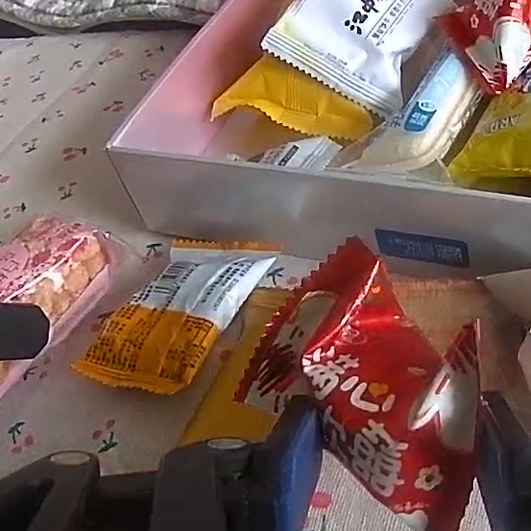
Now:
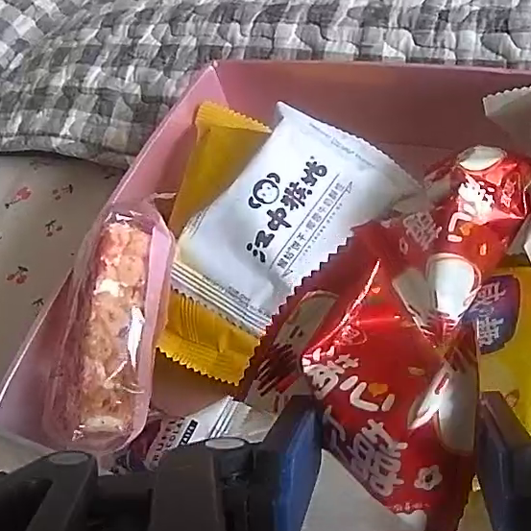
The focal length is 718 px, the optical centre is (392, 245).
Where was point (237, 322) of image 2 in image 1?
[335, 86]
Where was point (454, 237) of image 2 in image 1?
[515, 5]
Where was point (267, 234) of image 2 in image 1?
[362, 14]
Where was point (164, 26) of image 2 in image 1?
out of view
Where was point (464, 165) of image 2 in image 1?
out of view
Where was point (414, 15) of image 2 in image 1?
out of view
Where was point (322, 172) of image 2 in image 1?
out of view
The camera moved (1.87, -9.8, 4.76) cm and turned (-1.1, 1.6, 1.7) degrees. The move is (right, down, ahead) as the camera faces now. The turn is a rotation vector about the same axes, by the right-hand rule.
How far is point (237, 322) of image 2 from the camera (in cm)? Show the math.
Same point in image 1: (335, 86)
Lens distortion: small
Corrected for the turn = (335, 86) rotated by (1.1, -1.6, -1.7) degrees = (310, 73)
Parallax in y = 73 - 322 = -249 px
Pixels from centre = 73 - 245 = -172 px
Depth = (focal length * move down - pixels from centre * move ahead) / parallax = (718 * (-9.8) - (-172) * 4.76) / (-249) = (-7036.4 - (-818.72)) / (-249) = -6217.68 / (-249) = 25.0 cm
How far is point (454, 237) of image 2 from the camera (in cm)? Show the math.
Same point in image 1: (515, 5)
Lens distortion: too large to triangulate
Depth by eye ≈ 22.2 cm
